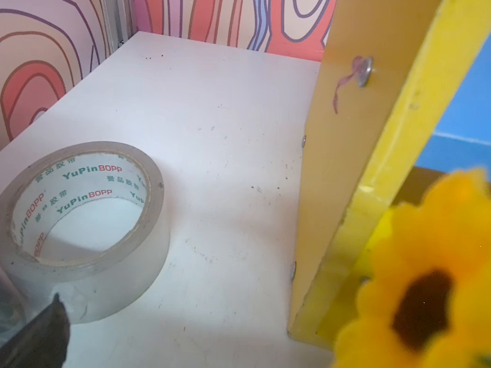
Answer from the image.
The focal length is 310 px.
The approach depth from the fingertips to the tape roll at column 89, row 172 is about 13 cm.
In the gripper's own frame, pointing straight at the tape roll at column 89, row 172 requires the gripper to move down.
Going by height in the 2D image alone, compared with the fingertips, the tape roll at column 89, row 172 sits higher.
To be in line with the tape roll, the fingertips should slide 9 cm left.
